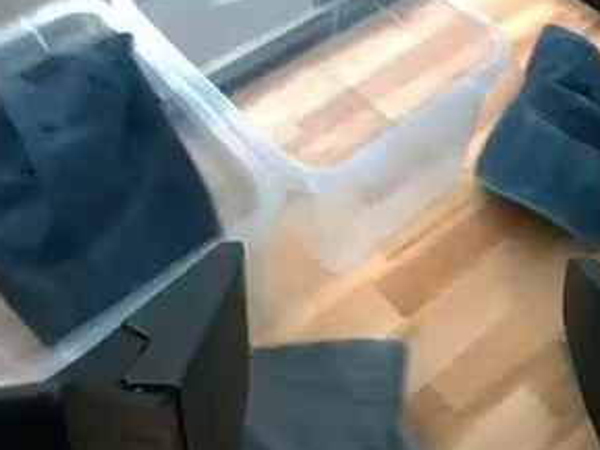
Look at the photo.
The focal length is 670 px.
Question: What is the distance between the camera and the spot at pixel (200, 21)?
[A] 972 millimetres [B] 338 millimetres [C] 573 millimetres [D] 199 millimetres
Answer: [C]

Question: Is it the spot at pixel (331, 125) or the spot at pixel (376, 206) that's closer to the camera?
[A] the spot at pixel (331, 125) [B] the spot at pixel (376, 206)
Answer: [B]

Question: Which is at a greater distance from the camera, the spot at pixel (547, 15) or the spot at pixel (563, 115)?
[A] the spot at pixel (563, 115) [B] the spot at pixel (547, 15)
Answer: [B]

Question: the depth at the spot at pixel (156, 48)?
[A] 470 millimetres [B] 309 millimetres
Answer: [A]

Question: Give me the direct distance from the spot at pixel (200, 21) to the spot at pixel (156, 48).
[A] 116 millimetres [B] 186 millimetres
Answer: [A]

